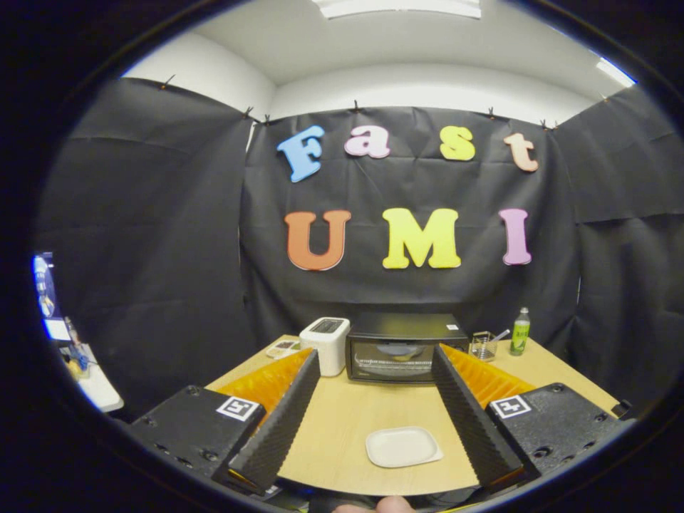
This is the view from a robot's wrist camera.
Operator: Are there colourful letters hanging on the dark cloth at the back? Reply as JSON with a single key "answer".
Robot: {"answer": "yes"}
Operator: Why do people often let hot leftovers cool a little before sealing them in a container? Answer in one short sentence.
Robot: It keeps steam from getting trapped and making the food soggy.
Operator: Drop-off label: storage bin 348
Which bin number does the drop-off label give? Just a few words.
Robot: Storage bin 348
Operator: What is the depth value of the green bottle near column 521, row 333? (in mm)
Robot: 578 mm.
Operator: how far past the point at column 501, row 387 is the point at column 335, row 245, depth-wise
(in mm)
Robot: 987 mm.
Operator: Which is the closer of the two, the white toaster near column 325, row 344 or the point at column 462, row 174?
Robot: The white toaster near column 325, row 344.
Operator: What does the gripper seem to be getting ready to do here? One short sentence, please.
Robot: It seems to be getting ready to handle things on the table, perhaps the white dish in front of it.
Operator: In this picture, how far from the camera is the black toaster oven near column 407, row 347? (in mm)
Robot: 536 mm.
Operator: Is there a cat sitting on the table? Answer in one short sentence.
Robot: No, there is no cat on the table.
